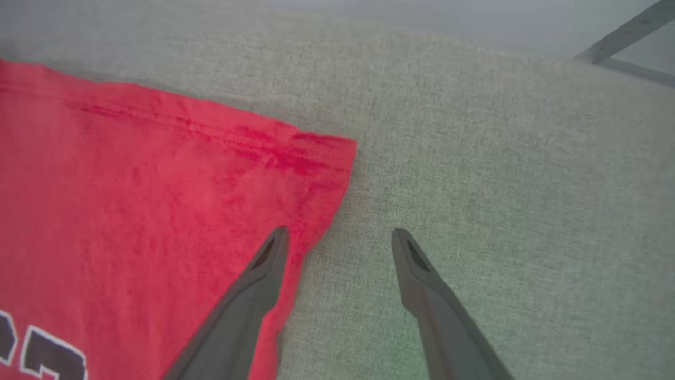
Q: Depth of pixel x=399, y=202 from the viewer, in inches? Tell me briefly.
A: Pixel x=399, y=202 lies at roughly 6.1 in from the camera.
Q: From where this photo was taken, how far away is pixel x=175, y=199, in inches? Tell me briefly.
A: The range from the camera to pixel x=175, y=199 is 6.2 in.
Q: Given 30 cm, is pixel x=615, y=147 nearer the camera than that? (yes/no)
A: Yes.
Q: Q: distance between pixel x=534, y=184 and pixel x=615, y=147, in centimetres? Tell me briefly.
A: A straight line from pixel x=534, y=184 to pixel x=615, y=147 would be 5.1 cm long.
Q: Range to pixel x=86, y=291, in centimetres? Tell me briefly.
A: The range from the camera to pixel x=86, y=291 is 15.7 cm.
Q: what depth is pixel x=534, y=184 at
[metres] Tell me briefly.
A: From the lens, pixel x=534, y=184 is about 0.148 m away.
